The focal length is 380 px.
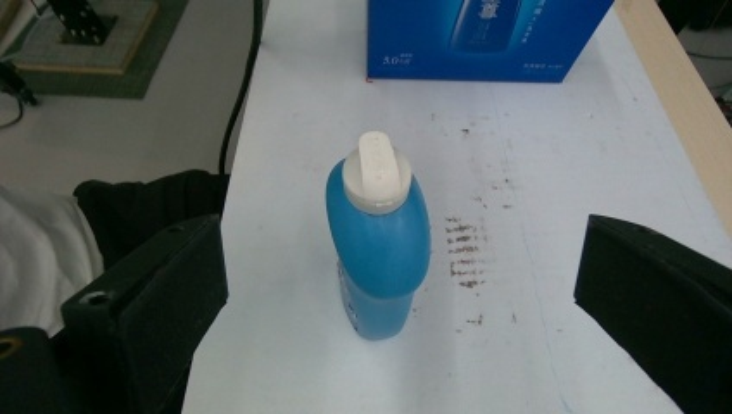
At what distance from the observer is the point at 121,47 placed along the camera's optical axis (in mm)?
1378

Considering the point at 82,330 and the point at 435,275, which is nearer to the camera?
the point at 82,330

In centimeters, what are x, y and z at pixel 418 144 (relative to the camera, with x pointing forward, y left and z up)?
(41.9, -5.9, 7.0)

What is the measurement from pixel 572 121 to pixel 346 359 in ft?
1.204

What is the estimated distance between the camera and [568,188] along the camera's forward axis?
393mm

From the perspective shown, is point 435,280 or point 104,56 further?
point 104,56

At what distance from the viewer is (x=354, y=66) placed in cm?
47.7

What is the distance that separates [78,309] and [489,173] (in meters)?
0.392

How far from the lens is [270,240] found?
0.363 meters

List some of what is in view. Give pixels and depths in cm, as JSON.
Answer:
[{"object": "bottle", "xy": [380, 250], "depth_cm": 18.2}, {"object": "carton", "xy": [487, 38], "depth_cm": 41.1}]

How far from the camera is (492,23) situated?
0.394m

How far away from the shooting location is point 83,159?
3.902 ft

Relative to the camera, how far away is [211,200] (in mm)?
472

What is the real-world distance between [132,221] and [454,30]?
437mm

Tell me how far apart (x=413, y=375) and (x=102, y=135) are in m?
1.348

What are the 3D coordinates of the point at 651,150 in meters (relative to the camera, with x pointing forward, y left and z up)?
(0.418, -0.322, 0.063)

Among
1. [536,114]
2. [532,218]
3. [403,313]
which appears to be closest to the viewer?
[403,313]

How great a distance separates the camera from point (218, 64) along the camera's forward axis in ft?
4.540
